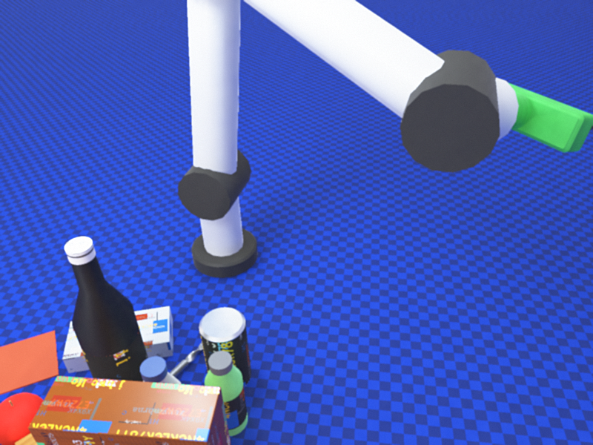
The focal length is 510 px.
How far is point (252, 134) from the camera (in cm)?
148.5
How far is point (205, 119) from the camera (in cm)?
81.5
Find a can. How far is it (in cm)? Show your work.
Position in the image: (227, 338)
Opposite edges: (204, 350), (247, 345)
Size in the image = sqrt((247 - 204)^2 + (350 - 345)^2) = 43 px
Real size: about 6.2 cm
Depth = focal length * real size / size in the image = 510 * 6.2 / 43 = 73.5 cm
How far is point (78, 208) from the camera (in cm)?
119.5
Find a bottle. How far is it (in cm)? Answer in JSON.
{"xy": [230, 389], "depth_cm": 66.5}
